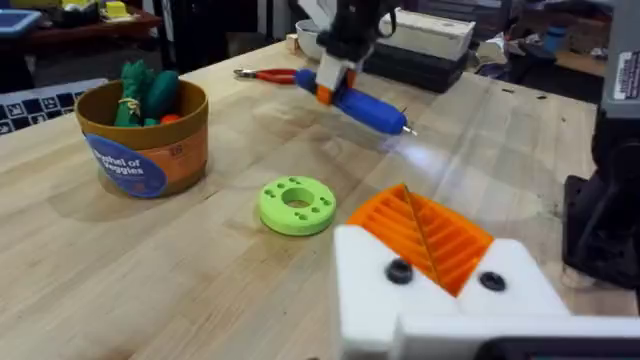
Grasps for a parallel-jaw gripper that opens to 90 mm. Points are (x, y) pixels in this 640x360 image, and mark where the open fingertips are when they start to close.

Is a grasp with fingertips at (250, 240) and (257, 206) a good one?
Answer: No

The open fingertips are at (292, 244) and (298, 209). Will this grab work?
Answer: Yes

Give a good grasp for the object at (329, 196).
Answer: [[258, 227], [338, 221]]

